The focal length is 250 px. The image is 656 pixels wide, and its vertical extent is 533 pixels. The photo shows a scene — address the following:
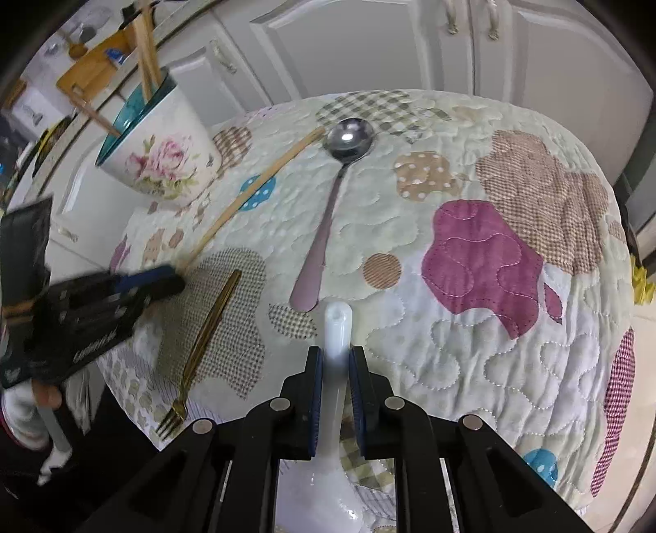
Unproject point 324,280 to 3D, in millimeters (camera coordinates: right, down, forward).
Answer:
(-4, -6, 149)

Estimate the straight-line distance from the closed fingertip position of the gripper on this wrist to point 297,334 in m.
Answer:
0.026

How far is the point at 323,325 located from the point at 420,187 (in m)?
0.108

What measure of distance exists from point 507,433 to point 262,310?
0.158 metres

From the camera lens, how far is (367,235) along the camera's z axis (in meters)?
0.150

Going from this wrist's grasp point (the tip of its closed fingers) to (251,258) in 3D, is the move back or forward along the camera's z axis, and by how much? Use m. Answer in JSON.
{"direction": "forward", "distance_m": 0.043}

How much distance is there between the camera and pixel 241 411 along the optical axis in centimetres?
13.6

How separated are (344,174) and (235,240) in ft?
0.318

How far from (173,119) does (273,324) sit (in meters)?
0.206

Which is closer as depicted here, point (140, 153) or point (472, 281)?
point (472, 281)

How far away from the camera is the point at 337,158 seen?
18.1 centimetres

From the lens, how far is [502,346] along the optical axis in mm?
104

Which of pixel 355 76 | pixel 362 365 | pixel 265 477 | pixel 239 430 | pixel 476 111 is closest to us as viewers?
pixel 265 477

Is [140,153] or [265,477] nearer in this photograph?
[265,477]

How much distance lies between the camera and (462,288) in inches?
4.77

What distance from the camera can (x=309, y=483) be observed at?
10.9cm

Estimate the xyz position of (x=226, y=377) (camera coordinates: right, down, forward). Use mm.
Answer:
(-67, 56, 147)

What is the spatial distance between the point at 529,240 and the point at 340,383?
137mm

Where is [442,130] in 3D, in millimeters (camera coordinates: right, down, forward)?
(90, -130, 159)

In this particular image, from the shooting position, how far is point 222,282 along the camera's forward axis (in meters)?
0.174

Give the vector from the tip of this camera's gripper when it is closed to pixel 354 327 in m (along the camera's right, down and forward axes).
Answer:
(0.012, -0.017, 0.005)

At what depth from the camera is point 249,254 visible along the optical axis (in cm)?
17.5

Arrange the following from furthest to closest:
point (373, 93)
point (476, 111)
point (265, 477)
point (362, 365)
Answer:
point (373, 93)
point (476, 111)
point (362, 365)
point (265, 477)

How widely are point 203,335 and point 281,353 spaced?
0.066 m

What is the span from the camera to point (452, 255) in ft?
0.423

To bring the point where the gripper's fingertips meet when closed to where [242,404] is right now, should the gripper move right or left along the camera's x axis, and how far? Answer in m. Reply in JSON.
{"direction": "left", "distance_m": 0.055}

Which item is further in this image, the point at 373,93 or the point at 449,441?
the point at 373,93
